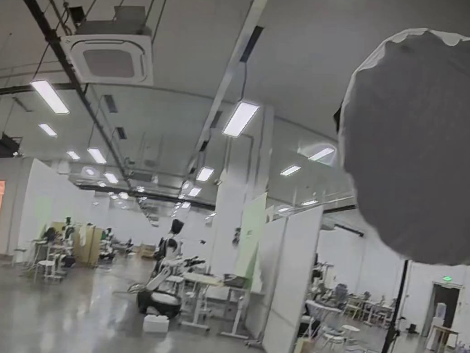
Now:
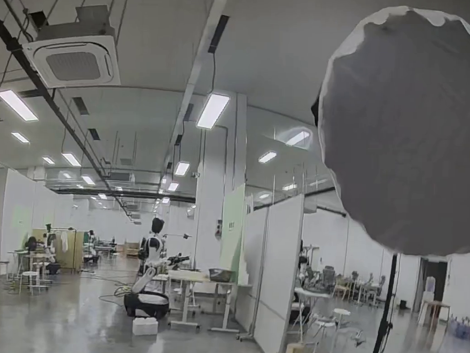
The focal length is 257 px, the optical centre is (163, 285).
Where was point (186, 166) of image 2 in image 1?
[209, 172]
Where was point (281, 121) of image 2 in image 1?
[306, 135]
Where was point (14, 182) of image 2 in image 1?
[38, 173]
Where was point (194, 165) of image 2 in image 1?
[217, 171]
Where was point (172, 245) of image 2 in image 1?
[188, 250]
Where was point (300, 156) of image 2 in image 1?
[323, 171]
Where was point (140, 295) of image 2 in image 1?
[154, 293]
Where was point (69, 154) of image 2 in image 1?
[95, 150]
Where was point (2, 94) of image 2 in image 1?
[35, 83]
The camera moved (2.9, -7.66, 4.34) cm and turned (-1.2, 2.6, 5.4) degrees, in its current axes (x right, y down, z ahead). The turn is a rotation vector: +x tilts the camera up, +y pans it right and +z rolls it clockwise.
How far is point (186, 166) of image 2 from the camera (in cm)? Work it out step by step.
In image 1: (209, 172)
Lens distortion: too large to triangulate
Estimated depth: about 610.2 cm
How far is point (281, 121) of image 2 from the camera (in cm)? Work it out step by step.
In image 1: (306, 135)
Lens distortion: too large to triangulate
Estimated depth: about 526.9 cm
